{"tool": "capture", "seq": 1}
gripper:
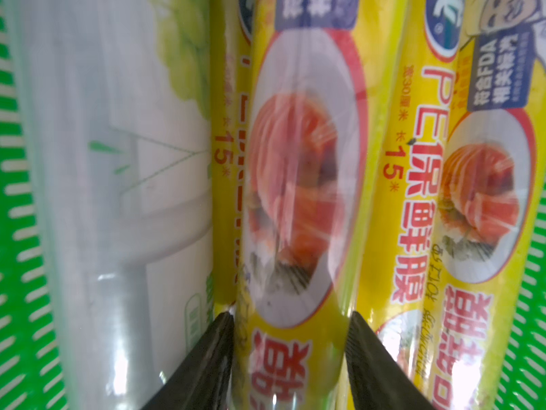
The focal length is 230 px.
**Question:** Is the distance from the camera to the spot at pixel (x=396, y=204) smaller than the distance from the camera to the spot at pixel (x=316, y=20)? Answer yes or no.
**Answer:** No.

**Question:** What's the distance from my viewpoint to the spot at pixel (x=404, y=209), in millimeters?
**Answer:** 88 mm.

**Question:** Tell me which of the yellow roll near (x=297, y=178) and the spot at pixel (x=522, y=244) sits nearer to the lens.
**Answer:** The yellow roll near (x=297, y=178).

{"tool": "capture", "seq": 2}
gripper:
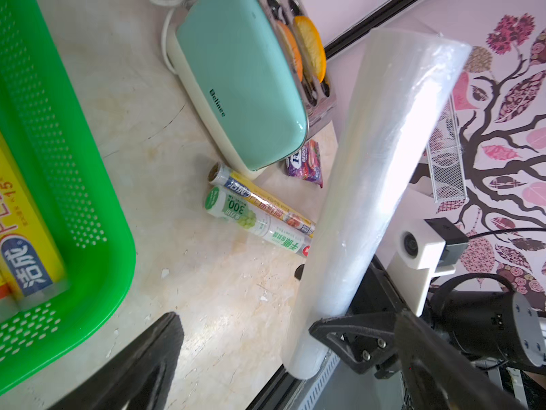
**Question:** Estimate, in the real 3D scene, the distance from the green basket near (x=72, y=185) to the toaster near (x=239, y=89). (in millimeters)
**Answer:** 239 mm.

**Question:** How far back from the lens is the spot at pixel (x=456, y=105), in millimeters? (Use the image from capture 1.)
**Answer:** 87 mm.

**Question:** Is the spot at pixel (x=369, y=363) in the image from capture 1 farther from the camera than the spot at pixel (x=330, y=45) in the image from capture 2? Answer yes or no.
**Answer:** No.

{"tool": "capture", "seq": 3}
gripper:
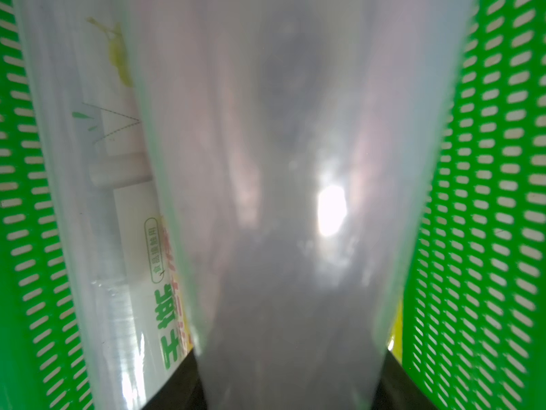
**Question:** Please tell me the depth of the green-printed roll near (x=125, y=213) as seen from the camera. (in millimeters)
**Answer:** 105 mm.

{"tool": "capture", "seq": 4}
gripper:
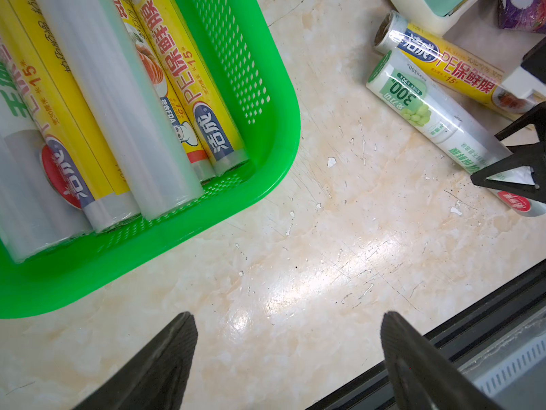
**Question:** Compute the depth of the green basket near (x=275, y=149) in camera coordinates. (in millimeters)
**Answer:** 186 mm.

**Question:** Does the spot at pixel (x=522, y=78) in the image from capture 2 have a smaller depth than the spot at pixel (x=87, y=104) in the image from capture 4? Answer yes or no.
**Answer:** No.

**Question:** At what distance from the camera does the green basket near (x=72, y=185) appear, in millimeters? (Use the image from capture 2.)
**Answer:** 239 mm.

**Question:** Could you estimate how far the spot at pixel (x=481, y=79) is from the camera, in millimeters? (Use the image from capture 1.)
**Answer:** 81 mm.

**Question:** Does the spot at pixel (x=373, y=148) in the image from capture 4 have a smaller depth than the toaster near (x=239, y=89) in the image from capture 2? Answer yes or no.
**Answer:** Yes.

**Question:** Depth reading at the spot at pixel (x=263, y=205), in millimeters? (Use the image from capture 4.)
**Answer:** 274 mm.

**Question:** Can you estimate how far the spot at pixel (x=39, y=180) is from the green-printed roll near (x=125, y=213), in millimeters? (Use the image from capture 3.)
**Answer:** 35 mm.

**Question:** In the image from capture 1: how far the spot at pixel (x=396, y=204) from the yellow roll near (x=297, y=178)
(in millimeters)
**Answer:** 51 mm.

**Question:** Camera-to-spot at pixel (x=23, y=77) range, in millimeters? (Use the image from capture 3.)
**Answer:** 91 mm.

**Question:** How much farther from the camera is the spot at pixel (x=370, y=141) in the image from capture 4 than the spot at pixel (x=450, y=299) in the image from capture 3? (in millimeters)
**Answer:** 160 mm.

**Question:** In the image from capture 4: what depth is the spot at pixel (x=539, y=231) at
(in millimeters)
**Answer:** 348 mm.

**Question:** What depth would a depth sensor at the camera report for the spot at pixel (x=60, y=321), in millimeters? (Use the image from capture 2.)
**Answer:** 208 mm.

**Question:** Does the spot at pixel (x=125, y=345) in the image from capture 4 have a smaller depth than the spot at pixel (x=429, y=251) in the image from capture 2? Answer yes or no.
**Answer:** No.

